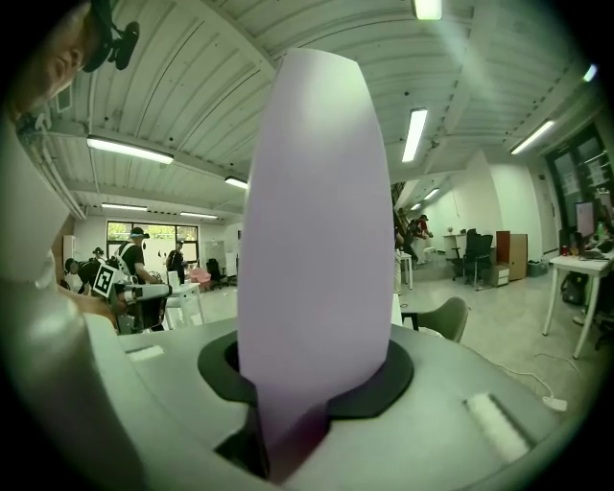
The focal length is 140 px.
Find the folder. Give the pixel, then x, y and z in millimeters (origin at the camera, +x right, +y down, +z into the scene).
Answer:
[312,222], at (1, -6, 42)

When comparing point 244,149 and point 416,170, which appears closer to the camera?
point 244,149

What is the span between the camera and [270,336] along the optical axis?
0.041 metres

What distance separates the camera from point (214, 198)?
12.380ft

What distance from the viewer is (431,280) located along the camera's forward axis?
2912 mm

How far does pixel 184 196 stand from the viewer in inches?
124.44

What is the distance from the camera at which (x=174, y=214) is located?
4.353 m

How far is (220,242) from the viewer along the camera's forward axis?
572.2cm

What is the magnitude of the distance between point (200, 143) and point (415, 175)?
4572 millimetres

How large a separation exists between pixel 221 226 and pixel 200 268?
1.974 meters

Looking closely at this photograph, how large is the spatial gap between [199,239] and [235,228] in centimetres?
166.5

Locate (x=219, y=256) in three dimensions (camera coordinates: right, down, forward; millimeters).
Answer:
(-3752, 680, 5604)

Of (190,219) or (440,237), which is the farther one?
(190,219)

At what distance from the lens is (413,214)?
565.7cm

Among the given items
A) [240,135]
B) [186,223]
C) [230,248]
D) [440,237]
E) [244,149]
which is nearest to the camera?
[240,135]

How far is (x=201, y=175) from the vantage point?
249.0cm

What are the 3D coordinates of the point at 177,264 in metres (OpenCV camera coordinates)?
(-3.522, 0.645, 3.148)

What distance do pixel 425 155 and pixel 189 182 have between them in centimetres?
535.0
